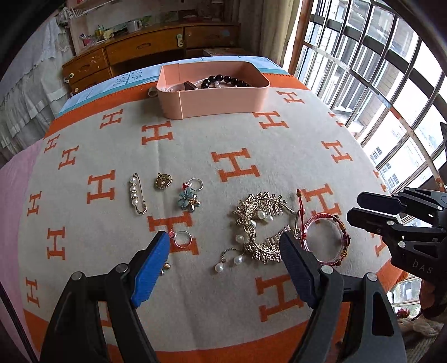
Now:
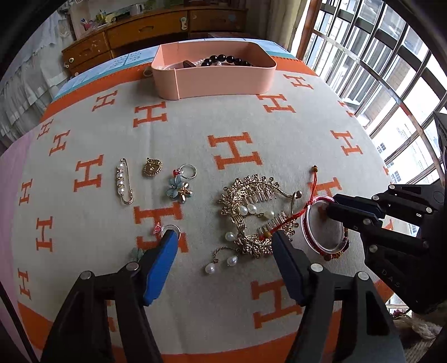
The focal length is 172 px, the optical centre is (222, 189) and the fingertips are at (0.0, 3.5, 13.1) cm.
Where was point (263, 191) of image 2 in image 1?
[261, 199]
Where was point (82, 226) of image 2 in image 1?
[96, 235]
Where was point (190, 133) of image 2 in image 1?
[195, 150]
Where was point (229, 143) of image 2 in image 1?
[230, 158]
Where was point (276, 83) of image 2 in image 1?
[269, 100]
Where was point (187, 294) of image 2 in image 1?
[199, 291]
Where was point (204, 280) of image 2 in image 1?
[213, 278]
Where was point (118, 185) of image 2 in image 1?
[131, 197]
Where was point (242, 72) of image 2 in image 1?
[238, 92]
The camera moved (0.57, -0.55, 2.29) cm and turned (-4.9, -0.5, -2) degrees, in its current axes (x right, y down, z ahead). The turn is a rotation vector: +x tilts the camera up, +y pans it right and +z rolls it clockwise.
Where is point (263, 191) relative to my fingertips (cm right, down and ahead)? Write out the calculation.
Match in image 1: (261, 199)
Lens distortion: small
Without the rotation = (261, 199) rotated by (4.9, 0.5, 2) degrees = (262, 186)
Shift in y = 186 - 191 = -5 px, too small to triangulate
Depth ≈ 15.8 cm
Right of the camera = (x - centre x) · depth / focal length = (263 - 222) · 15.8 / 172 = 3.8 cm
Down from the camera = (y - centre y) · depth / focal length = (191 - 189) · 15.8 / 172 = 0.2 cm
From the fingertips = (right, down, depth) - fingertips = (3.8, 0.2, 15.8) - (0.0, 3.5, 13.1) = (3.8, -3.3, 2.7) cm
Between the fingers? no
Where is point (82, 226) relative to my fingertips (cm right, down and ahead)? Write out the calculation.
Match in image 1: (96, 235)
Lens distortion: too large to triangulate
Depth ≈ 13.3 cm
Right of the camera ≈ -14.7 cm
Down from the camera ≈ 3.9 cm
From the fingertips = (right, down, depth) - fingertips = (-14.7, 3.9, 13.3) - (0.0, 3.5, 13.1) = (-14.7, 0.4, 0.2) cm
Between the fingers? no
